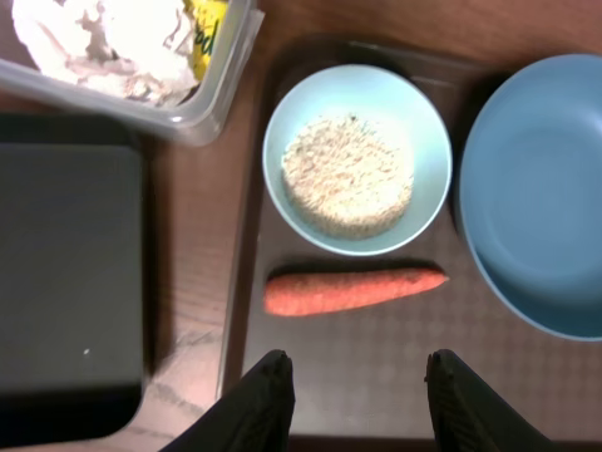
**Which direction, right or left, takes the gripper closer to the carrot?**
Left

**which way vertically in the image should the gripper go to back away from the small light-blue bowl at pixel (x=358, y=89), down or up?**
Down

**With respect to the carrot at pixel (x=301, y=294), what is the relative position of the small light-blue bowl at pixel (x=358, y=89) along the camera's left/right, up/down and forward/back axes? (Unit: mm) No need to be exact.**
Right: 37 millimeters; up: 136 millimeters; forward: 8 millimeters

